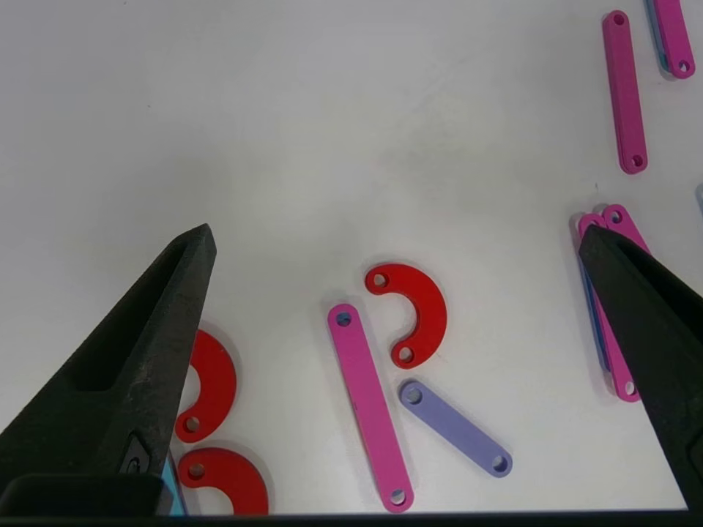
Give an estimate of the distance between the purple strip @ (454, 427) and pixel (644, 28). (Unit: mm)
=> 341
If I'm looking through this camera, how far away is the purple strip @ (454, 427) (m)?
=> 0.299
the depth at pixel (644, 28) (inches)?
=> 14.3
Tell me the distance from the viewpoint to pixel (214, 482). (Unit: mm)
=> 277
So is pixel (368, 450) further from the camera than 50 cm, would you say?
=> nope
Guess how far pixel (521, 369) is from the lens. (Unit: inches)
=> 12.4
